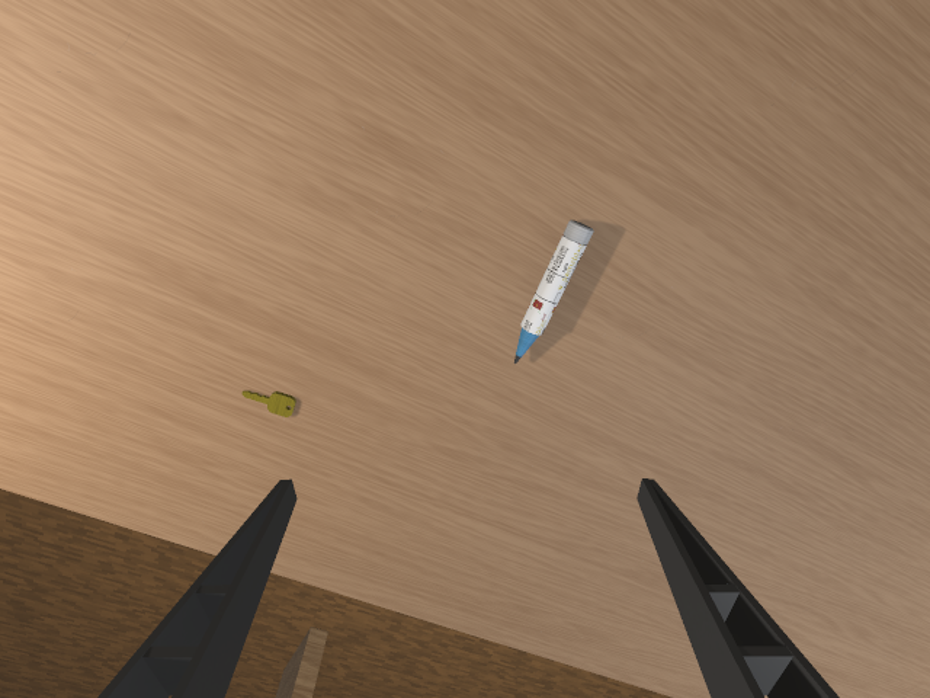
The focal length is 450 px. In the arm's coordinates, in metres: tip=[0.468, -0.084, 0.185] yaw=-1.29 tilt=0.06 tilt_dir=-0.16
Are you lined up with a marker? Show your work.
Marker: at (552, 284)
Spot straight below the gripper: (458, 256)
Offset right in the picture ~ 0.060 m
Offset up in the picture ~ -0.014 m
Picture right, in the arm's axes = (cos(yaw), sin(yaw)) = (cos(-1.29), sin(-1.29)) = (0.277, -0.961)
Picture up, in the arm's axes = (-sin(yaw), cos(yaw)) = (0.961, 0.277)
Move = offset right * picture right + offset up * picture up = 0.060 * (0.277, -0.961) + (-0.014) * (0.961, 0.277) = (0.003, -0.062) m
New position = tip + move = (0.468, -0.084) + (0.003, -0.062) = (0.471, -0.146) m
Distance to move = sqrt(0.003**2 + (-0.062)**2) = 0.062 m
Lined up (within 0.02 m)? 0.062 >= 0.02, so no
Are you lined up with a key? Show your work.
Key: at (275, 402)
Spot straight below the gripper: (458, 256)
Offset right in the picture ~ -0.139 m
Offset up in the picture ~ -0.110 m
Picture right, in the arm's axes = (cos(yaw), sin(yaw)) = (cos(-1.29), sin(-1.29)) = (0.277, -0.961)
Picture up, in the arm's axes = (-sin(yaw), cos(yaw)) = (0.961, 0.277)
Move = offset right * picture right + offset up * picture up = -0.139 * (0.277, -0.961) + (-0.110) * (0.961, 0.277) = (-0.144, 0.103) m
New position = tip + move = (0.468, -0.084) + (-0.144, 0.103) = (0.324, 0.019) m
Distance to move = sqrt((-0.144)**2 + 0.103**2) = 0.177 m
Lined up (within 0.02 m)? 0.177 >= 0.02, so no
